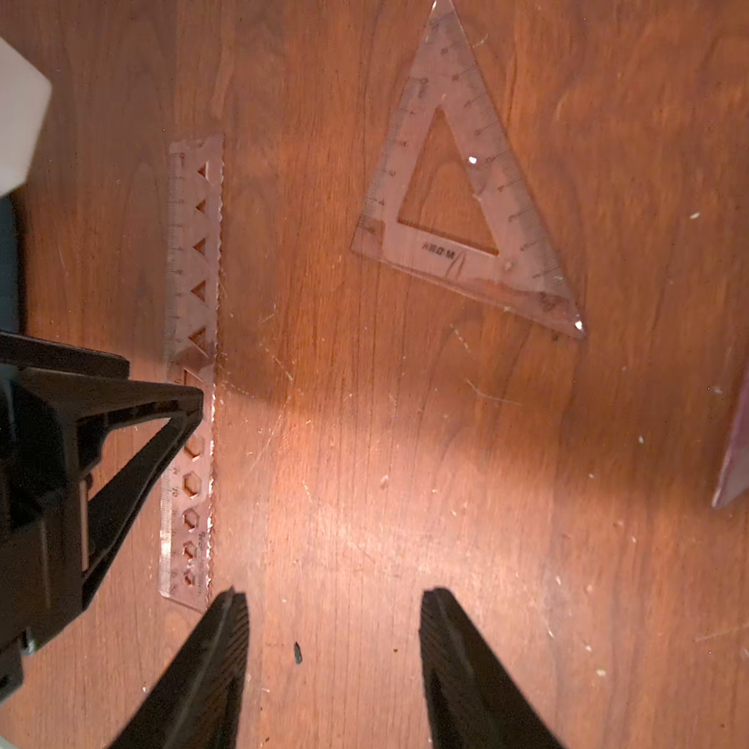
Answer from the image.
**Question:** Work out how far the pink-tinted ruler located at (193, 194) is from the camera's viewpoint. Roughly is fine.
**Answer:** 19 cm

**Question:** is the pink-tinted ruler located at (193, 194) left of the jaws
**Answer:** Yes

**Question:** How much should the hand move up or down, in its own frame, to line up with the pink-tinted ruler located at (193, 194)? Roughly is fine.
**Answer:** 7 cm up

